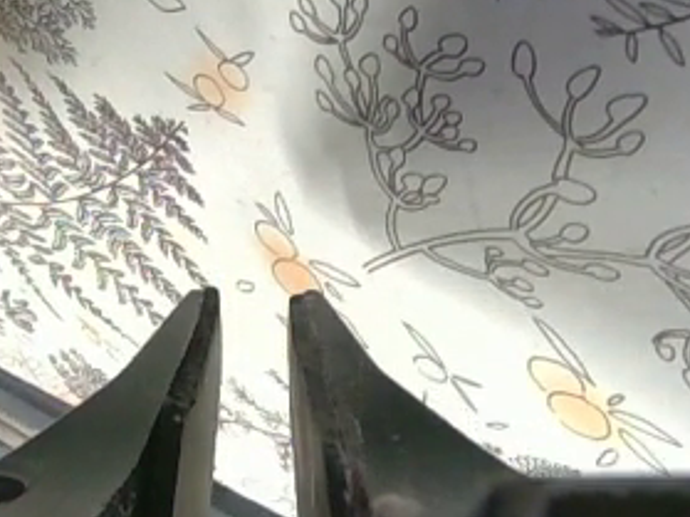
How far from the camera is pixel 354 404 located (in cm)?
10.0

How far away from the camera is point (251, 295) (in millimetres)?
205

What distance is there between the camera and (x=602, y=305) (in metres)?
0.14

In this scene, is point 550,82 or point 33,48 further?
point 33,48

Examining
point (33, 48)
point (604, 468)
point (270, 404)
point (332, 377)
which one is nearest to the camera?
point (332, 377)

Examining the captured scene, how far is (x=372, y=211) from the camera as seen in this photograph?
0.16m

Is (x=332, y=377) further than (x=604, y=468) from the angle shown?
No

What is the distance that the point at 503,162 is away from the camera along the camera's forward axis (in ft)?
0.43

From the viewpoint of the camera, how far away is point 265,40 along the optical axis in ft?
0.47

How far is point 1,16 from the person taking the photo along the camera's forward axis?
0.630 feet

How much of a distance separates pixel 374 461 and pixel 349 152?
73 millimetres

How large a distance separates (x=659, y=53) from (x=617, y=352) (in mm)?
52

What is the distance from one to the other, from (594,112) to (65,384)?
276 mm

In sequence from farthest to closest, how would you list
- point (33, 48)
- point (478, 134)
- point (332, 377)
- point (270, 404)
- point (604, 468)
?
point (270, 404), point (33, 48), point (604, 468), point (478, 134), point (332, 377)

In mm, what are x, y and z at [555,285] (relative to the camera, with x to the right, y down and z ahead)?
(30, 4, 142)

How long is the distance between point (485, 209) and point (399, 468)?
6.3 cm

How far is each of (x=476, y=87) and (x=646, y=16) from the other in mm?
27

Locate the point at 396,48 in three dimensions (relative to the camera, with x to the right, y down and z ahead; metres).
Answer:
(0.007, -0.028, 0.128)

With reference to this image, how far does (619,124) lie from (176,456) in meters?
0.06

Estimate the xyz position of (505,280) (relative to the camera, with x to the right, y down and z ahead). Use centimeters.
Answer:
(2.4, 0.3, 14.8)

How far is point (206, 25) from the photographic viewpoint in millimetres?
151

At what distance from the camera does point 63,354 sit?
326mm

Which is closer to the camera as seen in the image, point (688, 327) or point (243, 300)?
point (688, 327)
